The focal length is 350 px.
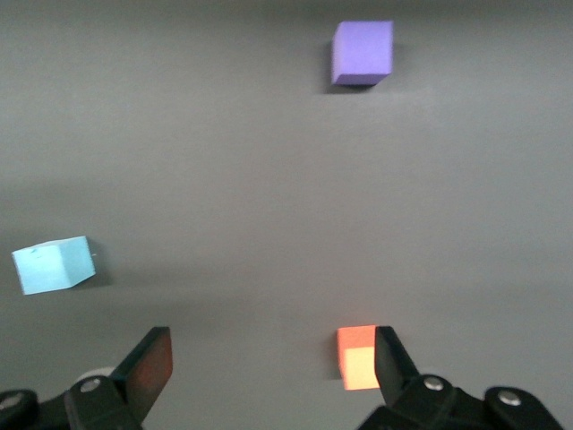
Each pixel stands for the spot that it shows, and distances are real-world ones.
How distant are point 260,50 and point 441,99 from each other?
0.259 m

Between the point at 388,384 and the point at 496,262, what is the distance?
482 millimetres

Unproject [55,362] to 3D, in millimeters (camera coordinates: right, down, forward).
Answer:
(-364, 228, 535)

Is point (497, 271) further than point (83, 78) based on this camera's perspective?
Yes

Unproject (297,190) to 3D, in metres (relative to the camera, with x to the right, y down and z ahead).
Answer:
(0.013, -0.037, 0.498)

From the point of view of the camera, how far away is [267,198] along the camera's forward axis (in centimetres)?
49.9

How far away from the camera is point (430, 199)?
1.651 ft

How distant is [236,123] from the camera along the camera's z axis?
1.579ft

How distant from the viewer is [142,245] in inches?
19.98

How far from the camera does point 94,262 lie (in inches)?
20.10

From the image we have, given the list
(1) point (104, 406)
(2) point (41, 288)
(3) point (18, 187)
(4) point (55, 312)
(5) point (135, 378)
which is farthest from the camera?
(4) point (55, 312)

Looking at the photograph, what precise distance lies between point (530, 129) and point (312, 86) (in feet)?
1.044

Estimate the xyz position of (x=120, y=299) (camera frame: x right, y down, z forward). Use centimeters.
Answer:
(-25.4, 12.6, 52.0)

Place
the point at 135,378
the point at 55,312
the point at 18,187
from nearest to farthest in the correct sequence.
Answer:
the point at 135,378 < the point at 18,187 < the point at 55,312

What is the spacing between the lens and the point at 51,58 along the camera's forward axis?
463mm

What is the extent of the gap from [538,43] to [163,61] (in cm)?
51.4

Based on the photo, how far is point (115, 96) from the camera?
47.3 cm

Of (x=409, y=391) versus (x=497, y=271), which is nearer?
(x=409, y=391)

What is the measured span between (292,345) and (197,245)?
212mm

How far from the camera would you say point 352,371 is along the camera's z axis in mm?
479

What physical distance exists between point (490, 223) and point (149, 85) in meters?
0.527

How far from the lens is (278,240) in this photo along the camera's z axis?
509 mm

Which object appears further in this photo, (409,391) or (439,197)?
(439,197)
